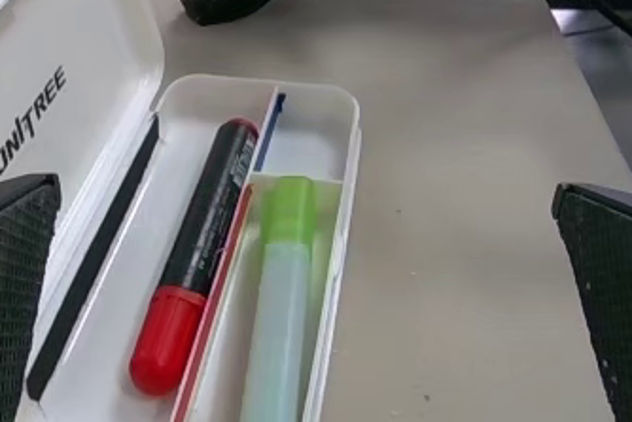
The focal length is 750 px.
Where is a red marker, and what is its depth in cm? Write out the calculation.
Position in the image: (178, 299)
Opposite edges: (173, 249), (218, 264)
Size in pixels = √((218 − 173)² + (264 − 249)²) = 47 px
Real size ≈ 1.6 cm
Distance = focal length × real size / size in pixels = 750 × 1.6 / 47 = 25.5 cm
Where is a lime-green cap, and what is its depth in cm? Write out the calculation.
Position in the image: (288, 209)
Opposite edges: (264, 209), (315, 211)
Size in pixels = √((315 − 264)² + (211 − 209)²) = 51 px
Real size ≈ 1.9 cm
Distance = focal length × real size / size in pixels = 750 × 1.9 / 51 = 27.9 cm
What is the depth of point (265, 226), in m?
0.275
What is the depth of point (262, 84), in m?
0.329
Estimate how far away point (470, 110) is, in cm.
34.3
